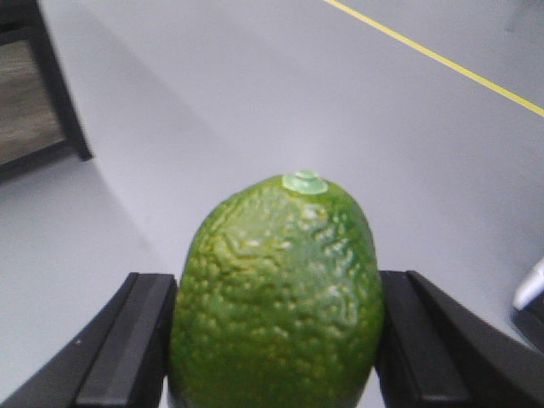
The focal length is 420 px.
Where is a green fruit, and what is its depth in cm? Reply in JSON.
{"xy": [278, 316], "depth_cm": 10.0}
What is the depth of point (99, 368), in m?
0.089
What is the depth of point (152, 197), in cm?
150.5
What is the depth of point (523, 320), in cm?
125.4
